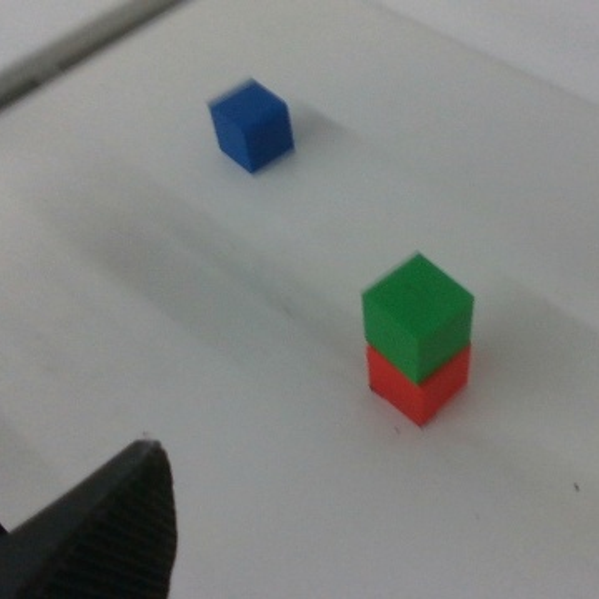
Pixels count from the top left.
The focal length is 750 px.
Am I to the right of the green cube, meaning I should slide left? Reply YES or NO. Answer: NO
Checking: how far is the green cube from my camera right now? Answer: The camera is 45.4 cm from the green cube.
